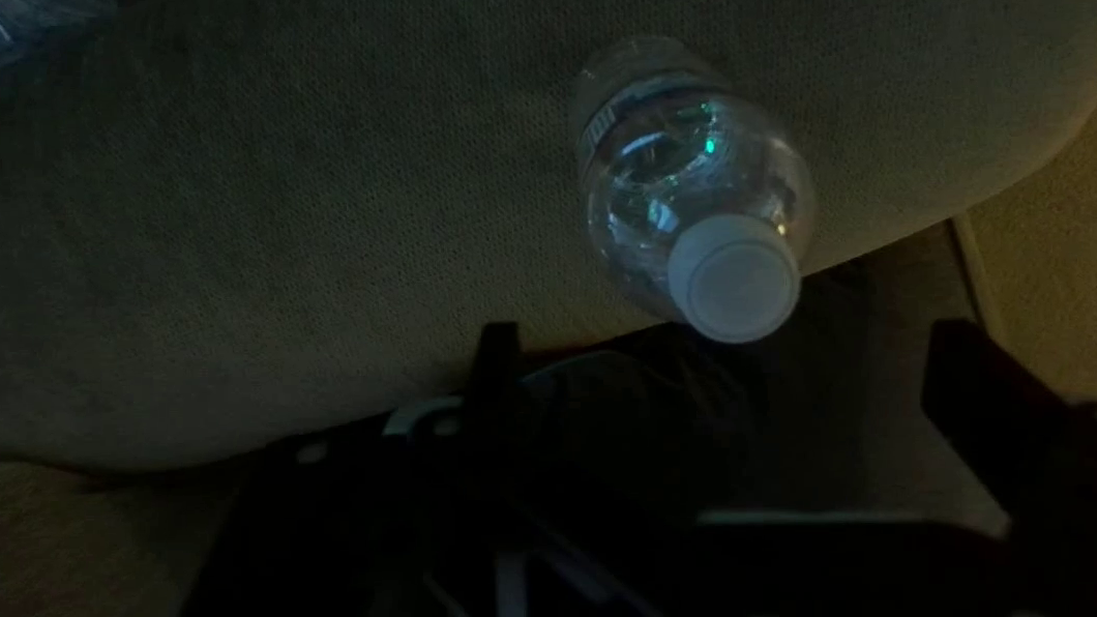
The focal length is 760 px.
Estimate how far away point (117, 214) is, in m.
0.373
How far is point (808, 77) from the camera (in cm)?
35.3
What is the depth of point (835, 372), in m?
0.582
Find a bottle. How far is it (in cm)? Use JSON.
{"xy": [698, 188], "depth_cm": 18.3}
